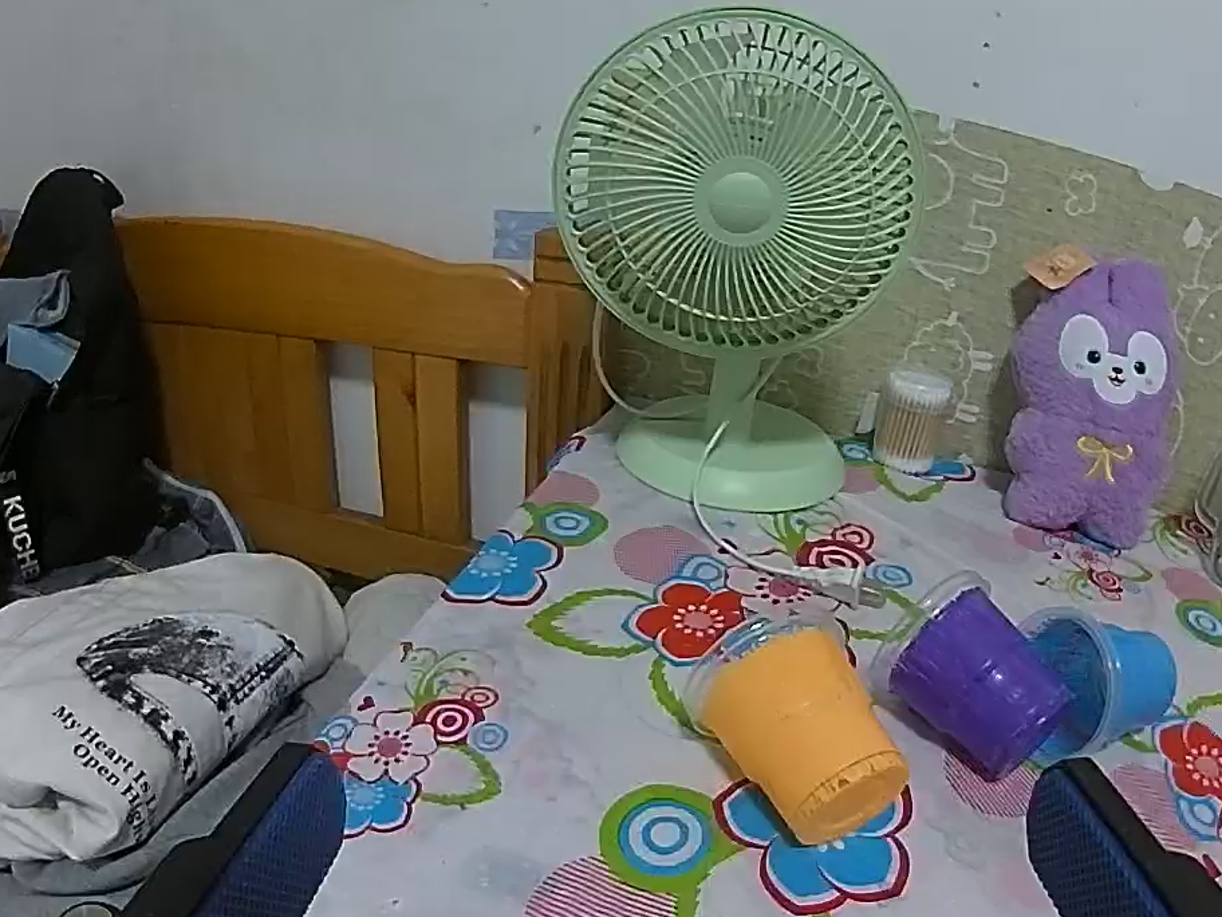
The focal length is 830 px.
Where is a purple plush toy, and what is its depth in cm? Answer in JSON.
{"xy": [1092, 350], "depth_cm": 55.2}
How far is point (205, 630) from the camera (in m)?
0.515
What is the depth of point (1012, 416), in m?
0.664
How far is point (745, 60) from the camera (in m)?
0.407
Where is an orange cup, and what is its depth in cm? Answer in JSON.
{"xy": [780, 695], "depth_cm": 31.5}
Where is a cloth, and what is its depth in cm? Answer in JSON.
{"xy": [66, 725], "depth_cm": 36.3}
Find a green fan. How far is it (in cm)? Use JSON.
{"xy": [736, 162], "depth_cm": 42.2}
